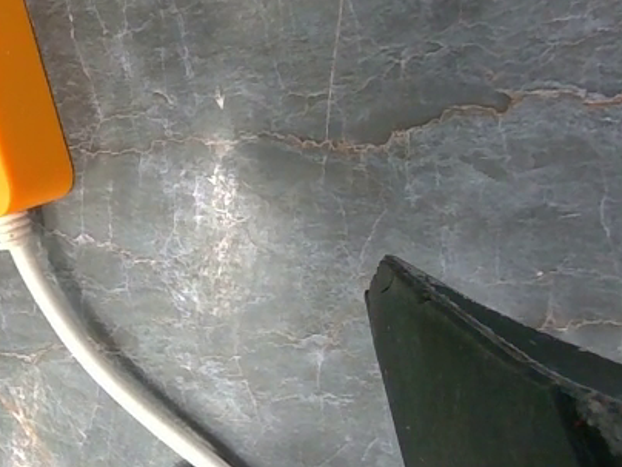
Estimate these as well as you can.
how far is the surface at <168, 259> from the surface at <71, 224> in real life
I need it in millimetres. 39 millimetres
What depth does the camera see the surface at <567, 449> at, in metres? The surface at <567, 449> sits about 0.081 metres away.
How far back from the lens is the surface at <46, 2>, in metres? It's 0.200 metres away.
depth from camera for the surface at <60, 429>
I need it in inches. Close to 9.7 inches.
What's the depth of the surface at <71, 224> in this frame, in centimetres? 22.0 centimetres, roughly.
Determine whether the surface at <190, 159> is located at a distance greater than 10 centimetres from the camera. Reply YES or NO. YES
